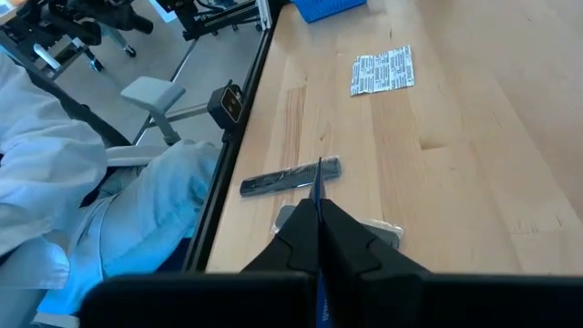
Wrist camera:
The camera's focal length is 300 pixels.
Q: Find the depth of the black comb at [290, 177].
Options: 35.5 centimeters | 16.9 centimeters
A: 35.5 centimeters
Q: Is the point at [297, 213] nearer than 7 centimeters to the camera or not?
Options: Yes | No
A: No
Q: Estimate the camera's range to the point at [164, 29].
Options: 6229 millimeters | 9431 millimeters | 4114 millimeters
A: 4114 millimeters
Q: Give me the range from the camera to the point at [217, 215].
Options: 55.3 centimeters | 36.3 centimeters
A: 36.3 centimeters
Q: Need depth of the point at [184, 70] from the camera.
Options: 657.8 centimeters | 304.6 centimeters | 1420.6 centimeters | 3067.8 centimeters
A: 304.6 centimeters
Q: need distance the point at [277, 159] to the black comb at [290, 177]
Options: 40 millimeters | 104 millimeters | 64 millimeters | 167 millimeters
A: 40 millimeters
